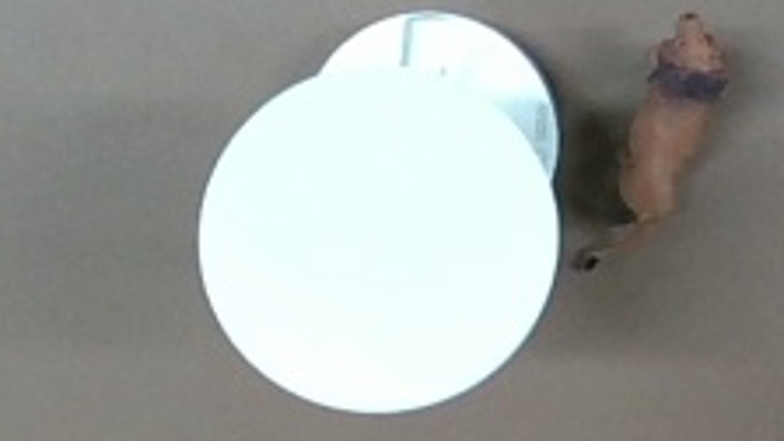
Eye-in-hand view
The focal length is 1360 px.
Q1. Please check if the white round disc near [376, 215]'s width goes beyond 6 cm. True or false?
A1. true

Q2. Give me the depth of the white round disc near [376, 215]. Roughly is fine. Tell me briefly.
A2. Around 44 cm.

